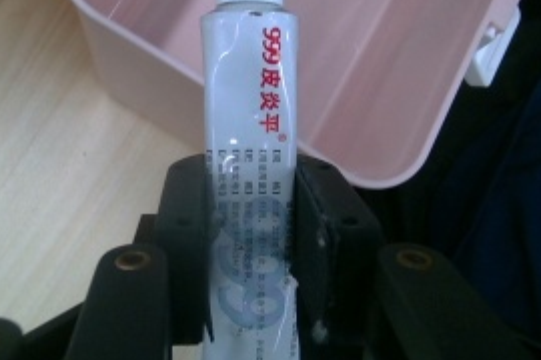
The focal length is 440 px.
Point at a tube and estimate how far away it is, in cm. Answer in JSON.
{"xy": [251, 357], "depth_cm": 10.0}
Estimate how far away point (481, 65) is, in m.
0.198
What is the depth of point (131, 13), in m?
0.282
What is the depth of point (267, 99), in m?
0.096
